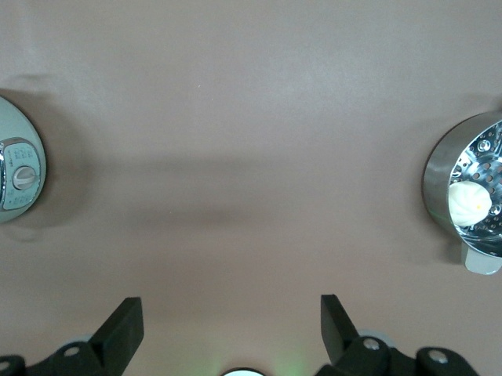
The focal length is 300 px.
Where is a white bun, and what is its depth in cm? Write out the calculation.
Location: (471, 196)
Edge pixels: (467, 180), (472, 225)
Size in pixels = √((472 - 467)² + (225 - 180)²) = 45 px
Real size ≈ 7.7 cm
Distance from the camera = focal length · real size / size in pixels = 300 · 7.7 / 45 = 51.3 cm
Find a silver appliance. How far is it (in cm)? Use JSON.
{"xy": [16, 168], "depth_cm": 47.6}
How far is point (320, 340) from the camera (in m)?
0.63
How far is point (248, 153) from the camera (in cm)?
54.7
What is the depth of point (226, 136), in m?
0.54
